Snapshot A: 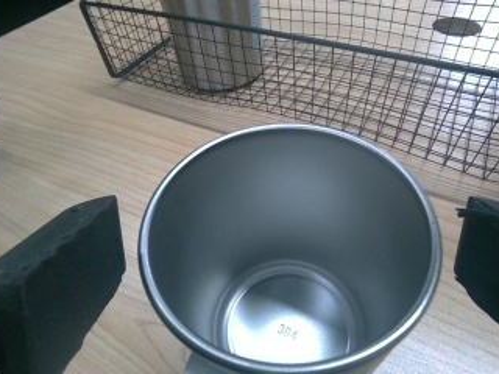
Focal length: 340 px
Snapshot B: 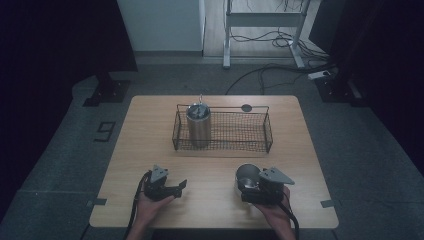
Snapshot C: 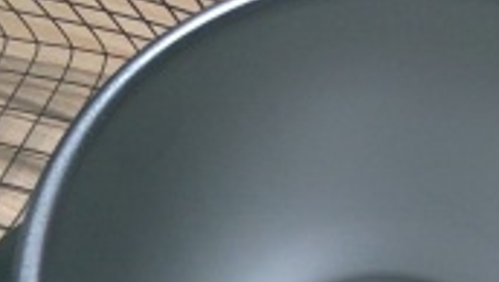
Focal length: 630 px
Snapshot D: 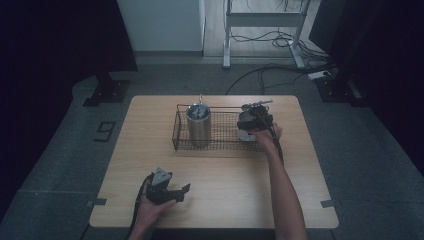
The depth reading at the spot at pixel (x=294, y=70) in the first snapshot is 33.6cm.
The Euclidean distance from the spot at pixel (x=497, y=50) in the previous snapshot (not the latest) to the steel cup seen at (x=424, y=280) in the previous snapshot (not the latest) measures 4.4cm.
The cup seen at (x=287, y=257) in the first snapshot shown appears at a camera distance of 14.5cm.
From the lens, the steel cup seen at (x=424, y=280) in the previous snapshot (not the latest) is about 10.6cm away.
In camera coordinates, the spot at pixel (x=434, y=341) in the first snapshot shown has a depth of 16.7cm.
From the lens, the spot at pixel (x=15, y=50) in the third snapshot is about 24.1cm away.
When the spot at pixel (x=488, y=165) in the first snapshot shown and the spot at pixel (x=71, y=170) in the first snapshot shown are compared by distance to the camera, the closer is the spot at pixel (x=488, y=165) in the first snapshot shown.
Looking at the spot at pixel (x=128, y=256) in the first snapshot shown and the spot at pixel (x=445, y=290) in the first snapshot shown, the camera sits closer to the spot at pixel (x=445, y=290) in the first snapshot shown.
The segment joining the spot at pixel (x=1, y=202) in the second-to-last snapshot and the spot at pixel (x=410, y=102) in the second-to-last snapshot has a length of 15.7cm.
